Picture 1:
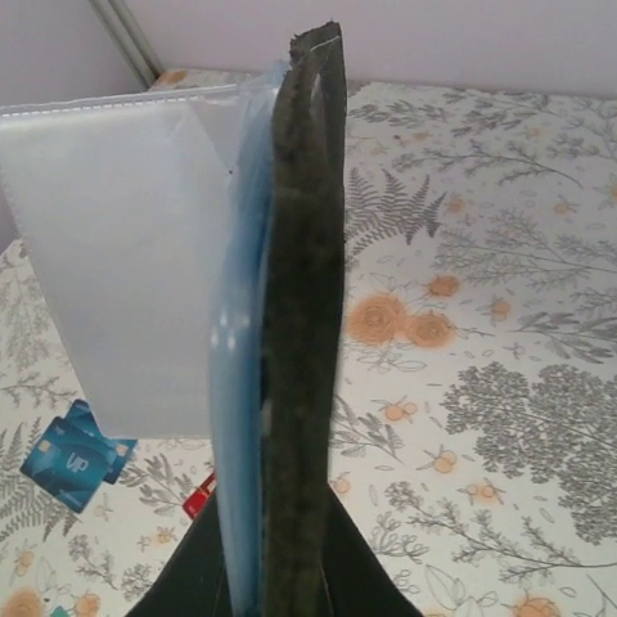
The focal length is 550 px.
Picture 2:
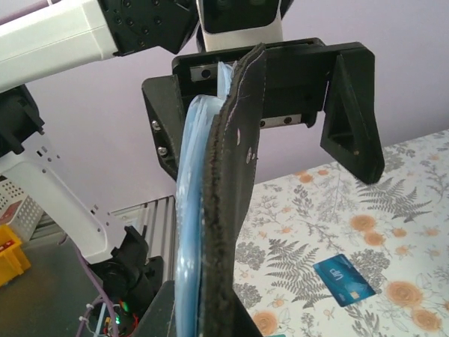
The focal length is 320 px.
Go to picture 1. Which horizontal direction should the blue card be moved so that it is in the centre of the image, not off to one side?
right
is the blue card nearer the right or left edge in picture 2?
right
